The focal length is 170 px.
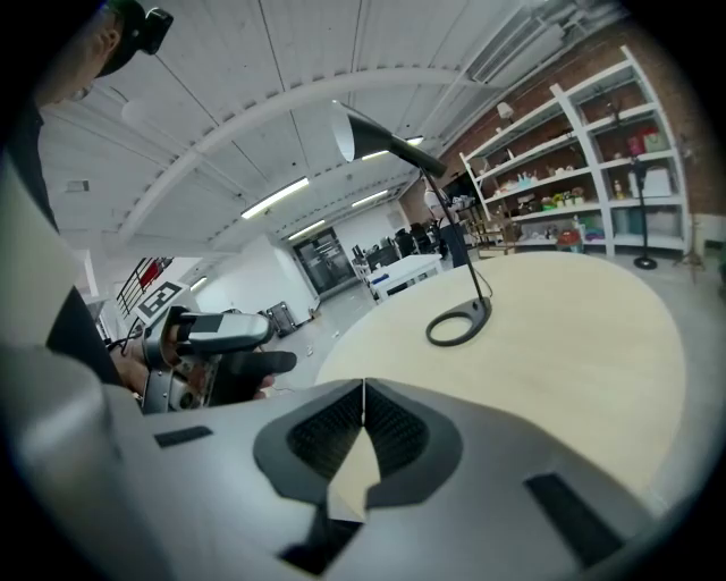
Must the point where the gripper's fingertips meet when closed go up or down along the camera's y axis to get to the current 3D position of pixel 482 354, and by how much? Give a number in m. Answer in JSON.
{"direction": "down", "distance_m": 0.066}

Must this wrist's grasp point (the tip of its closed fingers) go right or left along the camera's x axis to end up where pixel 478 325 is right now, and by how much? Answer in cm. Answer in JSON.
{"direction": "right", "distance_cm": 27.1}

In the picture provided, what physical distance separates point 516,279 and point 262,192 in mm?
3622

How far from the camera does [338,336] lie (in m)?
2.79

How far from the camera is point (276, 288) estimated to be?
439.4cm

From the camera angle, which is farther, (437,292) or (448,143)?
(448,143)

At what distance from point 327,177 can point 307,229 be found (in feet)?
6.25

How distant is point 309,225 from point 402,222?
291.1 centimetres

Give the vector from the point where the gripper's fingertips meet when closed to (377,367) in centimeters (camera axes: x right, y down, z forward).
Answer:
(3.5, 13.6, 32.2)

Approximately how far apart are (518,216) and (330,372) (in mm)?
3297

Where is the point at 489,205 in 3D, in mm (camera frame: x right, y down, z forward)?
(2366, -1715, 2653)

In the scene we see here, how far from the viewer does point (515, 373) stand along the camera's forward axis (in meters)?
0.21

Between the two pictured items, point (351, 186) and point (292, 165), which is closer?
point (292, 165)

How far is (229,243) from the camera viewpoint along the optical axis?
3.47m

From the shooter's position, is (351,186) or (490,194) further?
(351,186)

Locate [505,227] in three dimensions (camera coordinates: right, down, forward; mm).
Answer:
(2304, -1121, 2268)

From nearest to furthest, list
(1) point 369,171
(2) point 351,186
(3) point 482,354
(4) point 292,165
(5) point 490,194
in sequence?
(3) point 482,354, (4) point 292,165, (5) point 490,194, (1) point 369,171, (2) point 351,186

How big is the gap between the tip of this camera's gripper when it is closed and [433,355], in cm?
31.8

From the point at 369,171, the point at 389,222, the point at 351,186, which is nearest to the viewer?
the point at 369,171

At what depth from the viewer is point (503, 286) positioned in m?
0.46

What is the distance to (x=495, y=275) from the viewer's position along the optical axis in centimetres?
55.8

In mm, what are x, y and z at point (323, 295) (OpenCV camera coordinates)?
(-1301, 20, 5134)

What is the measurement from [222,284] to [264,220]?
88.35 inches

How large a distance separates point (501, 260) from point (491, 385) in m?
0.67

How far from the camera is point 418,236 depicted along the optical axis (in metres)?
4.31

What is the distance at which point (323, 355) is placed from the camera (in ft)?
7.75

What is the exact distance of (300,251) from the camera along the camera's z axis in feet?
15.88
